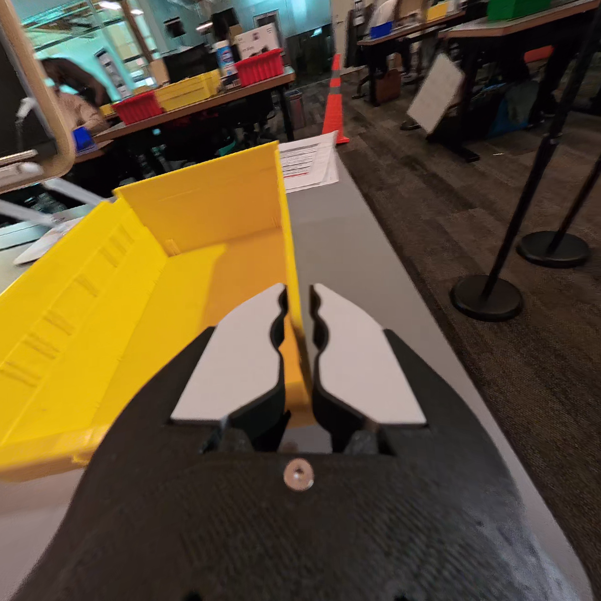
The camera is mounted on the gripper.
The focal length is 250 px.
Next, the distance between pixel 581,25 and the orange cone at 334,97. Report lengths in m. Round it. Straight line: 1.74 m.
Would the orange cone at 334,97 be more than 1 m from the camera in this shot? yes
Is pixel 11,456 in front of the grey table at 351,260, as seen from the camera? yes
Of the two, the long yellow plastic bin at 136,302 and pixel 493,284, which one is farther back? Pixel 493,284 is further.
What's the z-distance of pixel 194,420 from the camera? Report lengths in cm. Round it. The depth is 6 cm.
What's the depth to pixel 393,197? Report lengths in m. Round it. 1.76 m, roughly.
